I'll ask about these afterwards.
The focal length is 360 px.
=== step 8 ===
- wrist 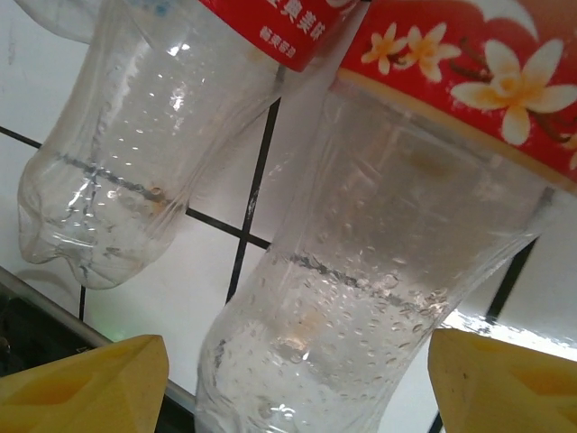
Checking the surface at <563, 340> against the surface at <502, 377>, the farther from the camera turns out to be the surface at <563, 340>.
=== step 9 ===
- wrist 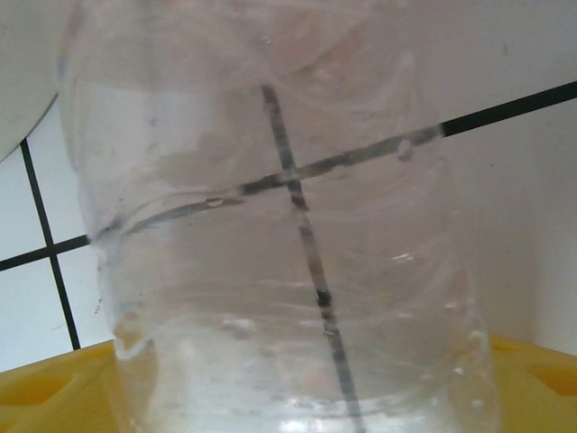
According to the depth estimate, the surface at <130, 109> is 12.1 cm from the camera.
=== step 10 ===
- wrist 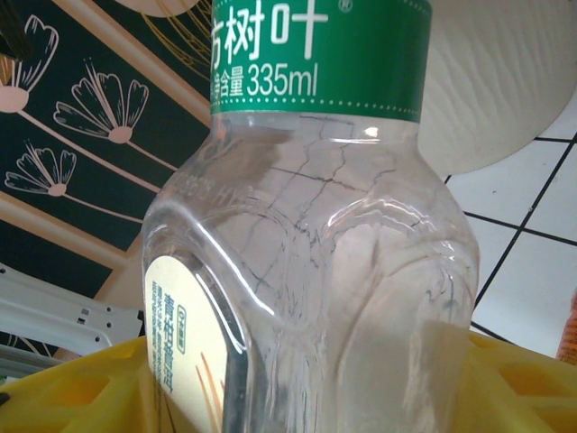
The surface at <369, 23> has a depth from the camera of 7.0 cm.
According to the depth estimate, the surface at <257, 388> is 6.1 cm from the camera.
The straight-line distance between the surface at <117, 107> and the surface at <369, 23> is 68.6 cm.
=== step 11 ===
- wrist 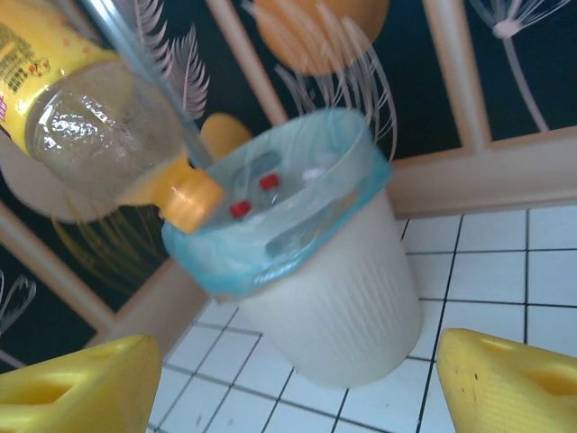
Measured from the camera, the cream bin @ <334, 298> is 37.6 cm away.
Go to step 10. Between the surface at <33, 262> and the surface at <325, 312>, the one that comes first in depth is the surface at <325, 312>.
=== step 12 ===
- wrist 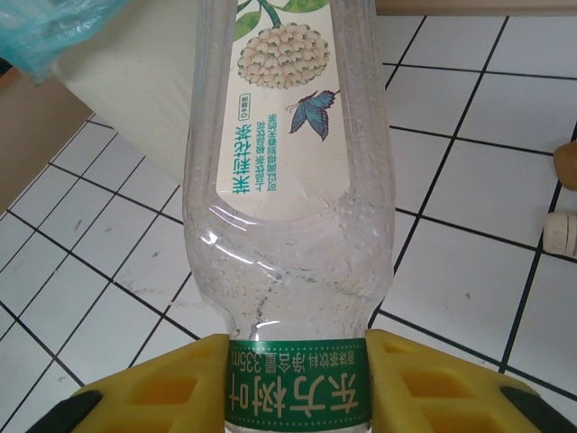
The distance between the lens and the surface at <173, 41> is 22.5 cm.
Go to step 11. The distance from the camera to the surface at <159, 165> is 16.5 cm.
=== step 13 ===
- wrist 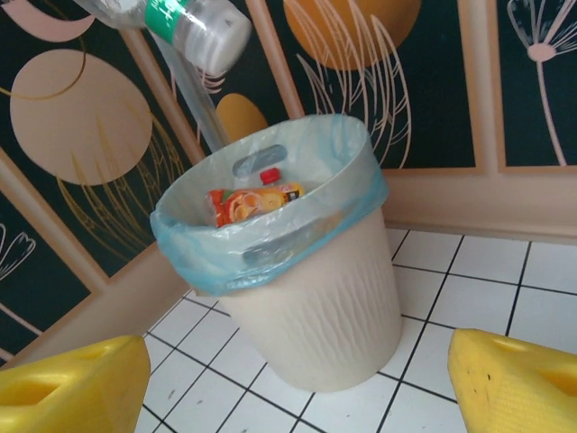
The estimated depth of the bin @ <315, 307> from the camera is 37.8 cm.
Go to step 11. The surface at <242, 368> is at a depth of 59.5 cm.
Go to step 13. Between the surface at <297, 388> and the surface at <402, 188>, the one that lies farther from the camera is the surface at <402, 188>.
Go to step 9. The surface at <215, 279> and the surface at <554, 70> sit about 10.7 cm from each other.
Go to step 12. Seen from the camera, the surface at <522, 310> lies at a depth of 27.3 cm.
